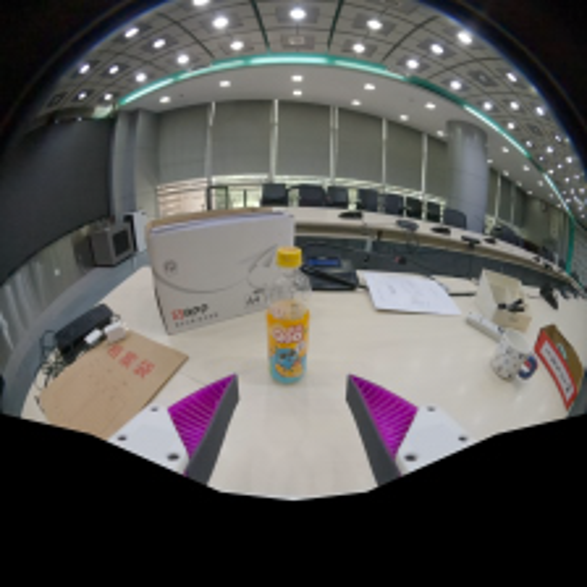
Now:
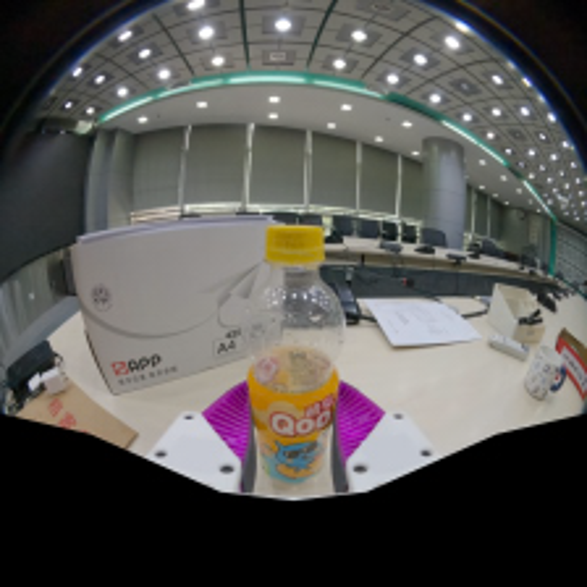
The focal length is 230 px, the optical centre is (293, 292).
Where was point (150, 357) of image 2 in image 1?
[200, 306]
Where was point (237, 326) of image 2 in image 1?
[261, 286]
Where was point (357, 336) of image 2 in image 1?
[351, 299]
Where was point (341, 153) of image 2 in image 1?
[368, 129]
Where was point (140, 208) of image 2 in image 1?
[166, 181]
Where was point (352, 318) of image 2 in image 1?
[349, 285]
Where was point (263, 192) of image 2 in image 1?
[290, 165]
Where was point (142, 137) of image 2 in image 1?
[166, 115]
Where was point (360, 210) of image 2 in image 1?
[386, 185]
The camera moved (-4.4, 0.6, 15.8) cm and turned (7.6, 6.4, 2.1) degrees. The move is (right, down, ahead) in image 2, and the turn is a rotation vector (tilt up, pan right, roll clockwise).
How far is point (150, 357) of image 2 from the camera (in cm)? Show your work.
Same point in image 1: (200, 306)
Lens distortion: too large to triangulate
Depth: about 26.3 cm
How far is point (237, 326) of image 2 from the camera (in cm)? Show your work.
Same point in image 1: (261, 286)
Lens distortion: small
With the camera's turn undone = (261, 286) rotated by (-7.6, -6.4, -2.1) degrees = (234, 319)
Parallax in y = 319 - 326 = -7 px, too small to triangulate
Depth: about 34.3 cm
